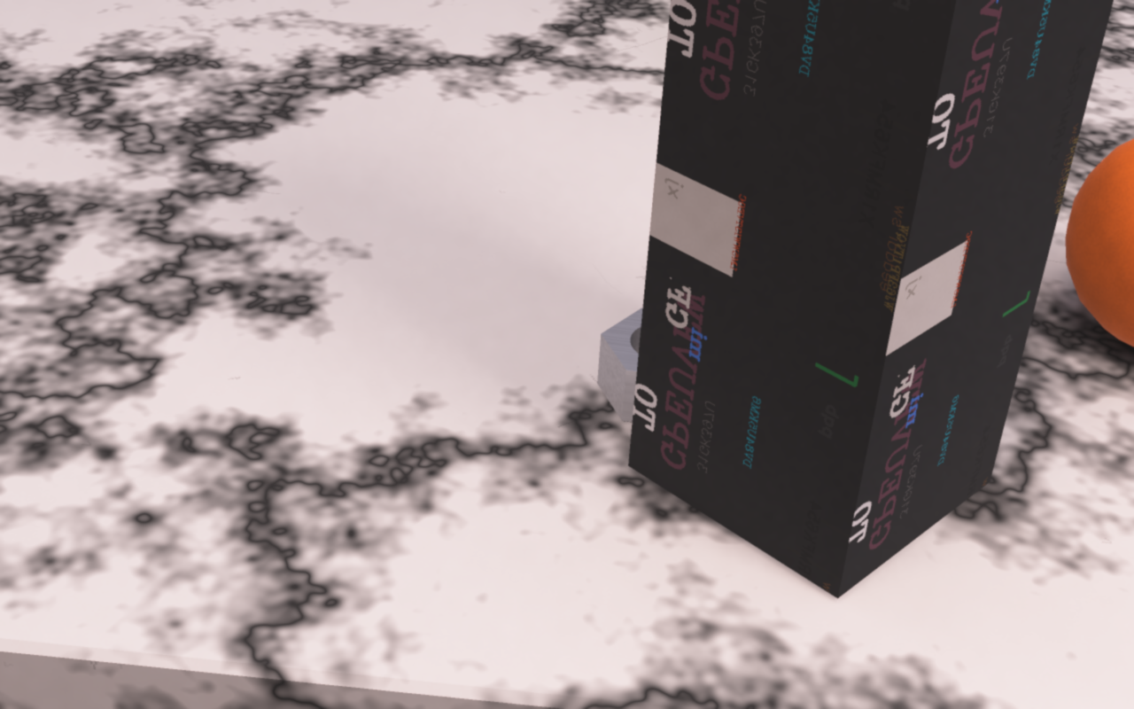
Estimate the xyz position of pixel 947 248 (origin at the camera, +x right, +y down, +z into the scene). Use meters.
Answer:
(0.080, -0.022, 0.329)

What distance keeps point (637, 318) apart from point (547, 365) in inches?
1.18

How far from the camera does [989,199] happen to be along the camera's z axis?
333mm

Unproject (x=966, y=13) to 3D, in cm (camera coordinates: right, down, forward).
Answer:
(7.5, -6.4, 29.1)

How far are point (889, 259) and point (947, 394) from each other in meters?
0.057

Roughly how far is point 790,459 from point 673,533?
0.040 metres

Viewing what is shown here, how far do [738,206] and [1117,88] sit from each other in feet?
1.152

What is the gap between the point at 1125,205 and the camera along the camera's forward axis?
1.430 feet

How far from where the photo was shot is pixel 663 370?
0.382 meters

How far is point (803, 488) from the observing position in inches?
14.27

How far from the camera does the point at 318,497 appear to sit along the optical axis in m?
0.390

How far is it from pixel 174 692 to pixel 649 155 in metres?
0.284

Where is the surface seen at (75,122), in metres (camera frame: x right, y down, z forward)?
(-0.176, -0.083, 0.558)

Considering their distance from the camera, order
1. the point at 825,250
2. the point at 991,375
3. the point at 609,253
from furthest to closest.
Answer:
the point at 609,253, the point at 991,375, the point at 825,250

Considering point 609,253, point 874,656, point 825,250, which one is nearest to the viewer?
point 825,250

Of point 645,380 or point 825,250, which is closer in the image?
point 825,250

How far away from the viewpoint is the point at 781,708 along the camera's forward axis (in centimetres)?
33.9

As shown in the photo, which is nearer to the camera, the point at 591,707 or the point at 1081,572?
the point at 591,707

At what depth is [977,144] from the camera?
318mm

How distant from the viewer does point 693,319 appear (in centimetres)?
36.8

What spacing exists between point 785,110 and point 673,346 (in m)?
0.074

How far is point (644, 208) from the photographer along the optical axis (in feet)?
1.726
